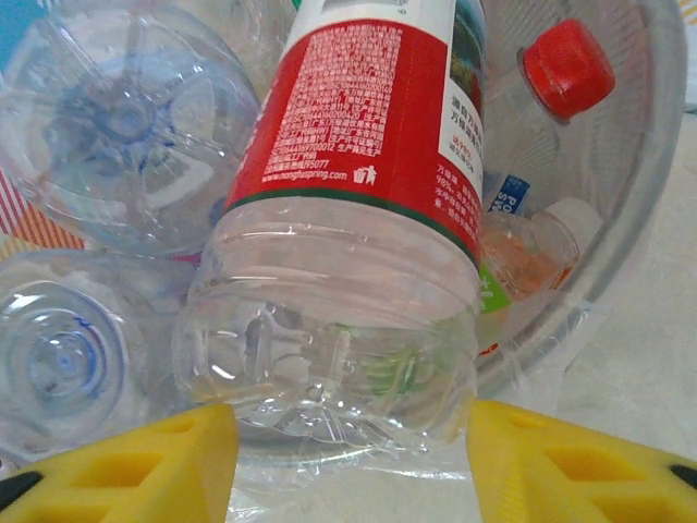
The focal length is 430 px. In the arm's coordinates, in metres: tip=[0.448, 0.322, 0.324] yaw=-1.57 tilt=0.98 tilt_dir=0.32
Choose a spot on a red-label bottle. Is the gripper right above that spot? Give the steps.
Red-label bottle: at (359, 121)
Where the gripper would land: (512, 455)
Gap right in the picture ~ 0.011 m, after correcting for the viewing angle (in raw pixels, the point is left of the landing spot)
Gap up in the picture ~ 0.070 m
Picture right, in the arm's axes = (cos(yaw), sin(yaw)) = (cos(-1.57), sin(-1.57)) = (0.001, -1.000)
Picture up, in the arm's axes = (-sin(yaw), cos(yaw)) = (1.000, 0.001)
Move = gap right * picture right + gap up * picture up = 0.011 * (0.001, -1.000) + 0.070 * (1.000, 0.001) = (0.070, -0.011) m
New position = tip + move = (0.448, 0.322) + (0.070, -0.011) = (0.518, 0.311) m
Length of the move = sqrt(0.070**2 + (-0.011)**2) = 0.071 m
Lined up (within 0.02 m)? 0.071 >= 0.02, so no
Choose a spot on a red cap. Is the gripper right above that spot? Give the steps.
Red cap: at (566, 68)
Where the gripper would land: (512, 455)
Gap right in the picture ~ 0.066 m
Gap up in the picture ~ 0.109 m
Picture right, in the arm's axes = (cos(yaw), sin(yaw)) = (cos(-1.57), sin(-1.57)) = (0.001, -1.000)
Picture up, in the arm's axes = (-sin(yaw), cos(yaw)) = (1.000, 0.001)
Move = gap right * picture right + gap up * picture up = 0.066 * (0.001, -1.000) + 0.109 * (1.000, 0.001) = (0.109, -0.066) m
New position = tip + move = (0.448, 0.322) + (0.109, -0.066) = (0.557, 0.256) m
Length of the move = sqrt(0.109**2 + (-0.066)**2) = 0.127 m
Lined up (within 0.02 m)? 0.127 >= 0.02, so no
